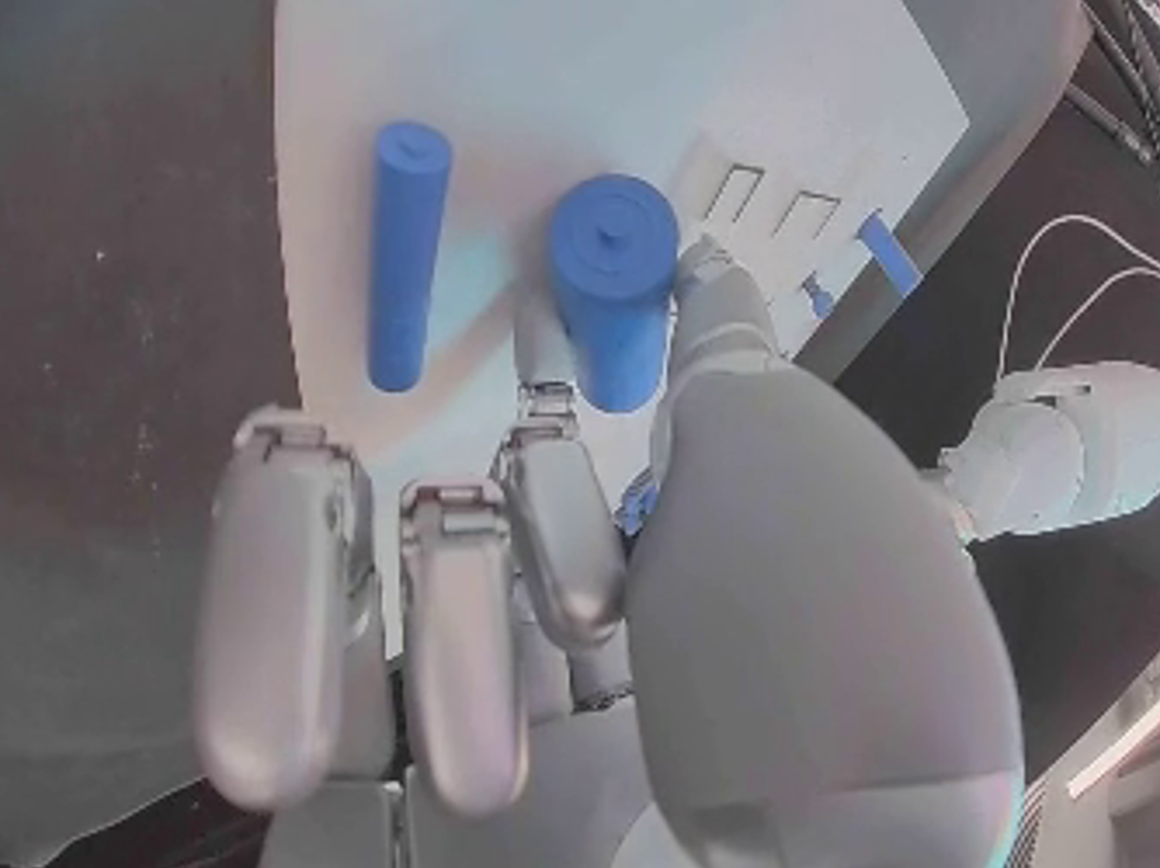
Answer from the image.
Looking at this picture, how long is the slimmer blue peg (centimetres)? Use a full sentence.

At full length, the slimmer blue peg measures close to 4.9 cm.

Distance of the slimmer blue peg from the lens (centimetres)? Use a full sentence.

The slimmer blue peg appears at a camera distance of 8.0 cm.

